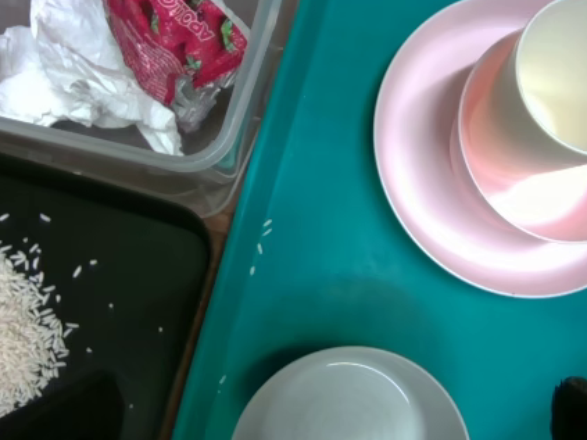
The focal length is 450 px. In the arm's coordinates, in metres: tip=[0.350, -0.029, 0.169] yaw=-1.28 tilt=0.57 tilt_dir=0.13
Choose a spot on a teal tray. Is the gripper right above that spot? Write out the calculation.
Teal tray: at (346, 288)
Spot straight below the gripper: (307, 324)
Error right in the picture ~ 0.023 m
Error up in the picture ~ 0.021 m
Picture right, in the arm's axes = (cos(yaw), sin(yaw)) = (cos(-1.28), sin(-1.28)) = (0.287, -0.958)
Picture up, in the arm's axes = (-sin(yaw), cos(yaw)) = (0.958, 0.287)
Move = error right * picture right + error up * picture up = 0.023 * (0.287, -0.958) + 0.021 * (0.958, 0.287) = (0.027, -0.016) m
Target = tip + move = (0.350, -0.029) + (0.027, -0.016) = (0.377, -0.045) m
Length of the move = sqrt(0.027**2 + (-0.016)**2) = 0.031 m
Lined up (within 0.02 m)? 0.031 >= 0.02, so no
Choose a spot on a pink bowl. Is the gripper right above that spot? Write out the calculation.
Pink bowl: at (571, 206)
Spot straight below the gripper: (307, 324)
Error right in the picture ~ 0.162 m
Error up in the picture ~ 0.074 m
Picture right, in the arm's axes = (cos(yaw), sin(yaw)) = (cos(-1.28), sin(-1.28)) = (0.287, -0.958)
Picture up, in the arm's axes = (-sin(yaw), cos(yaw)) = (0.958, 0.287)
Move = error right * picture right + error up * picture up = 0.162 * (0.287, -0.958) + 0.074 * (0.958, 0.287) = (0.117, -0.134) m
Target = tip + move = (0.350, -0.029) + (0.117, -0.134) = (0.467, -0.163) m
Length of the move = sqrt(0.117**2 + (-0.134)**2) = 0.178 m
Lined up (within 0.02 m)? 0.178 >= 0.02, so no
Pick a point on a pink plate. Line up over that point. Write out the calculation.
Pink plate: at (522, 267)
Spot straight below the gripper: (307, 324)
Error right in the picture ~ 0.128 m
Error up in the picture ~ 0.035 m
Picture right, in the arm's axes = (cos(yaw), sin(yaw)) = (cos(-1.28), sin(-1.28)) = (0.287, -0.958)
Picture up, in the arm's axes = (-sin(yaw), cos(yaw)) = (0.958, 0.287)
Move = error right * picture right + error up * picture up = 0.128 * (0.287, -0.958) + 0.035 * (0.958, 0.287) = (0.070, -0.113) m
Target = tip + move = (0.350, -0.029) + (0.070, -0.113) = (0.420, -0.142) m
Length of the move = sqrt(0.070**2 + (-0.113)**2) = 0.133 m
Lined up to begin with (within 0.02 m)? 0.133 >= 0.02, so no
